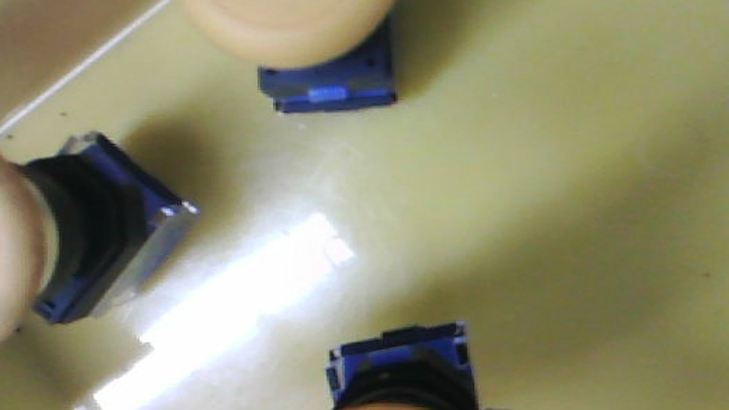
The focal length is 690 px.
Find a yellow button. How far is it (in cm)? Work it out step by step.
Position in the image: (282, 13)
Edges: (190, 14), (386, 14)
Apparent size = 386 - 190 = 196 px
Real size ≈ 3.1 cm
Depth = focal length · real size / apparent size = 690 · 3.1 / 196 = 10.9 cm
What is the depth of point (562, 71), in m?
0.17
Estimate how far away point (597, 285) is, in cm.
18.0
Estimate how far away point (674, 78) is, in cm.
17.3
